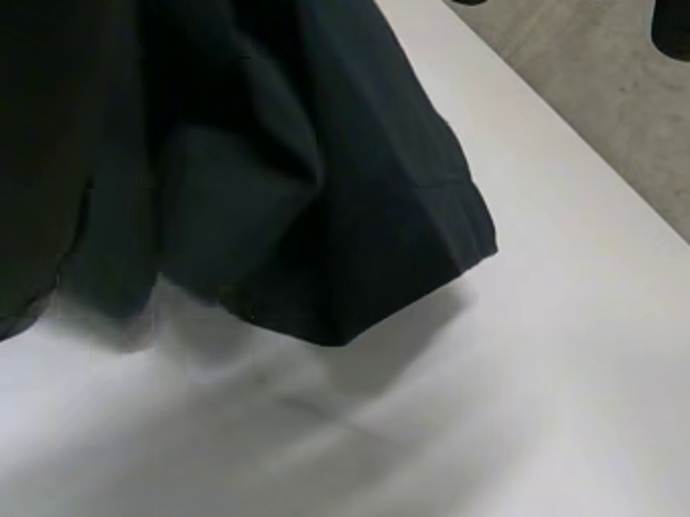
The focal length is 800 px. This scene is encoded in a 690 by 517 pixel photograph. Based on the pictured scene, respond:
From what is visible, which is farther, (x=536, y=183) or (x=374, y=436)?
(x=536, y=183)

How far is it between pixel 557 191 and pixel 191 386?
377 millimetres

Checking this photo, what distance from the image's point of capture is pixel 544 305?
418mm

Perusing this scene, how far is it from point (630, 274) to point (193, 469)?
0.382 meters

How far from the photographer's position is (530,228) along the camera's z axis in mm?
482

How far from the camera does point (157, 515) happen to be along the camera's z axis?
0.689 ft

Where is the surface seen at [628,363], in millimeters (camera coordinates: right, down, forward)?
(155, 58, 424)

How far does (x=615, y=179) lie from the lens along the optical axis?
0.682 metres

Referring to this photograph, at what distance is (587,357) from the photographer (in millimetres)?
401

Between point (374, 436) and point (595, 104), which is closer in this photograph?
point (374, 436)

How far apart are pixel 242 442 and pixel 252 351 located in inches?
1.55

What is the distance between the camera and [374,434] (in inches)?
10.84

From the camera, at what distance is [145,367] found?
244 mm

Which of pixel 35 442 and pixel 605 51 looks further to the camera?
pixel 605 51

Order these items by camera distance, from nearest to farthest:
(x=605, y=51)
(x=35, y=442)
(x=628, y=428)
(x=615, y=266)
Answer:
(x=35, y=442), (x=628, y=428), (x=615, y=266), (x=605, y=51)

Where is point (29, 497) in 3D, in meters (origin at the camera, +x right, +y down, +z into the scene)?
(-0.074, 0.057, 0.196)

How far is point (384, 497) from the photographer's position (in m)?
0.256

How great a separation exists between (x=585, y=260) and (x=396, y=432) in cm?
25.9

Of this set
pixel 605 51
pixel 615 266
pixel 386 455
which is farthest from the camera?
pixel 605 51

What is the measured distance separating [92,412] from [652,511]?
23.9 centimetres

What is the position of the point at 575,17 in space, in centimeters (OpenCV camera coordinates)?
(20.7, -21.7, 70.3)

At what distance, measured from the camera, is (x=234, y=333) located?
276mm

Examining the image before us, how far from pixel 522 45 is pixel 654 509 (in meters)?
0.509
